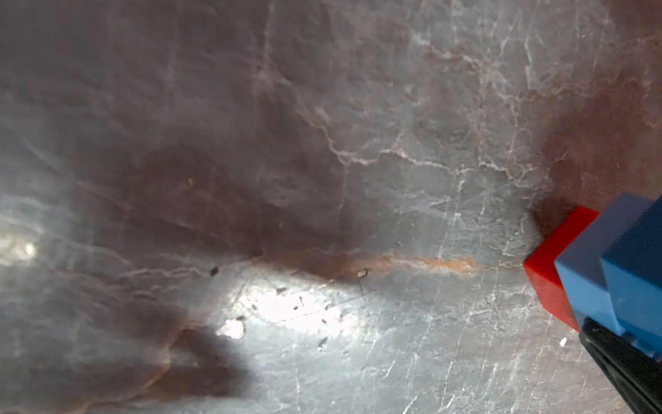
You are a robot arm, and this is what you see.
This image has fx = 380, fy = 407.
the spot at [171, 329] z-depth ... 9.5 centimetres
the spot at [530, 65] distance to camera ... 10.8 centimetres
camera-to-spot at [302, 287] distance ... 10.4 centimetres
